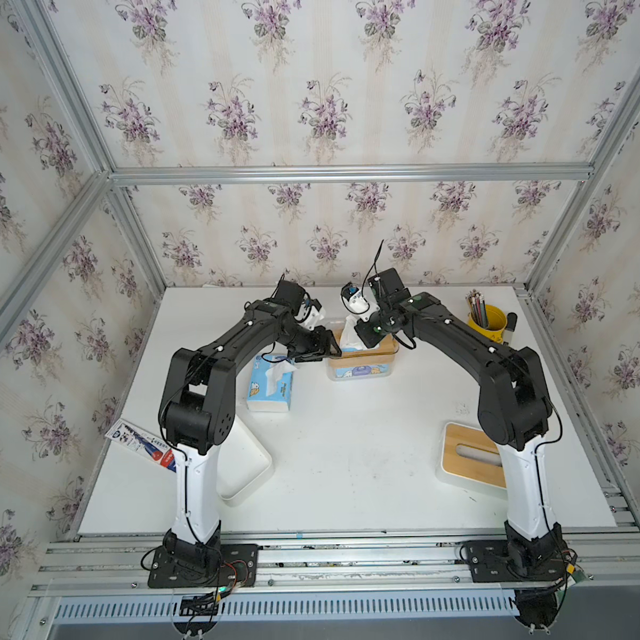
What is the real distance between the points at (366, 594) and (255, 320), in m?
0.55
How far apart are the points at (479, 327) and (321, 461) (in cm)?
50.9
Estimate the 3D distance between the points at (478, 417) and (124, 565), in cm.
72.5
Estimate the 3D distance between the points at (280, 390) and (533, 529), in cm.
56.6
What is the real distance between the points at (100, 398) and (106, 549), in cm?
34.2
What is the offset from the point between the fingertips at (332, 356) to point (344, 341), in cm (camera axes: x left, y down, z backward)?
-3.0, -3.5, -2.9
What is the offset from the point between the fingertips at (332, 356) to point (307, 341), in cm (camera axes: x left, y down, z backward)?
5.5, -4.0, 9.6
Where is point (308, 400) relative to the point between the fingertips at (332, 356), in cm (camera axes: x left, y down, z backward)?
6.1, 11.1, -1.3
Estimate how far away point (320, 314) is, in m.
0.94
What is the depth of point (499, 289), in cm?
125.4
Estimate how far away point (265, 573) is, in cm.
74.3
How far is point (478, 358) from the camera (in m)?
0.59
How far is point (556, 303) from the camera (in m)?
1.20
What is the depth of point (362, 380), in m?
1.00
